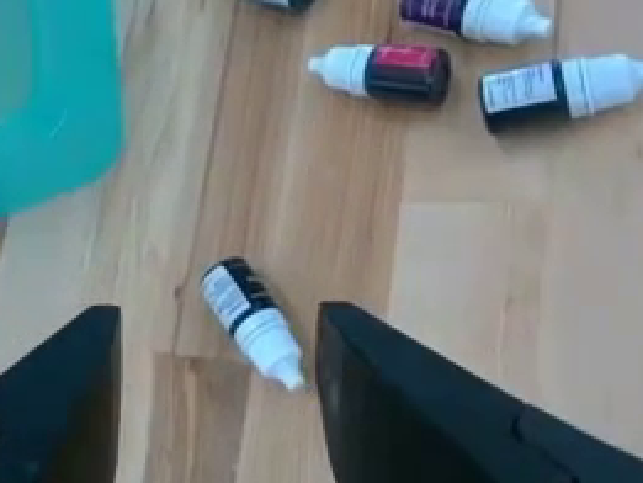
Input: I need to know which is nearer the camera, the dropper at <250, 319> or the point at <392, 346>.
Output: the point at <392, 346>
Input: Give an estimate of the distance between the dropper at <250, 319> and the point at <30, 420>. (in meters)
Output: 0.194 m
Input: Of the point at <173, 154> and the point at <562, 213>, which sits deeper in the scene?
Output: the point at <173, 154>
